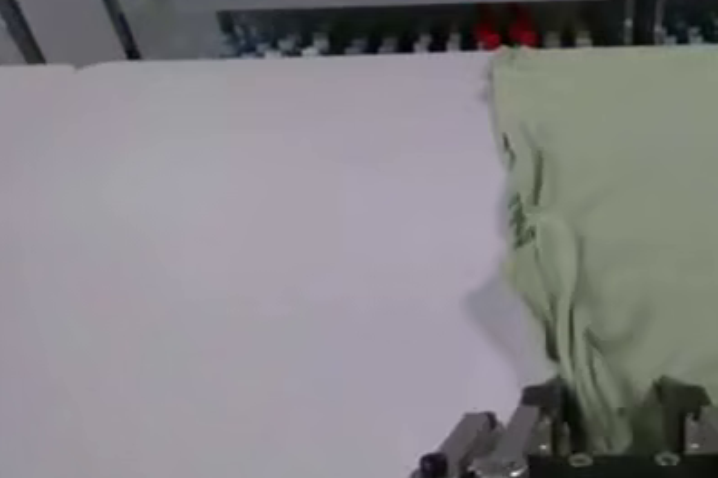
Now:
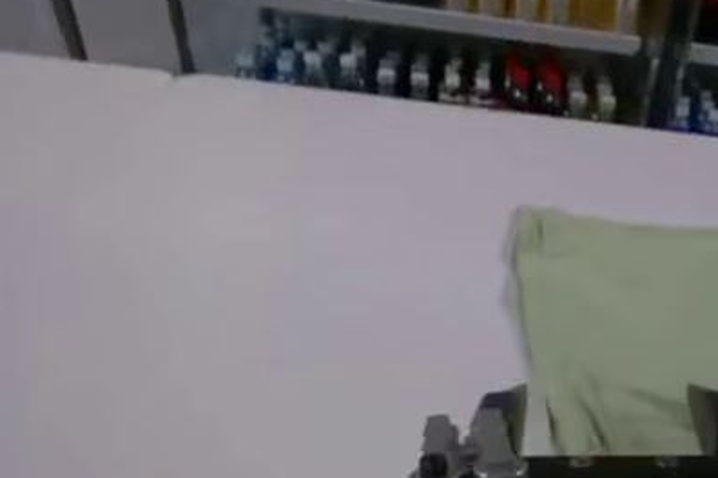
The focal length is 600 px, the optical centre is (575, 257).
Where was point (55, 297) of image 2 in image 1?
out of view
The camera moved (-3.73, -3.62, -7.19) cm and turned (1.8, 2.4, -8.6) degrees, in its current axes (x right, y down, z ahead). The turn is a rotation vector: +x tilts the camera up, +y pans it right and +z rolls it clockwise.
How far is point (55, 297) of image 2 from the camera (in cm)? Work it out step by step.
Same point in image 1: out of view, so can't triangulate
Estimated depth ≈ 34.7 cm
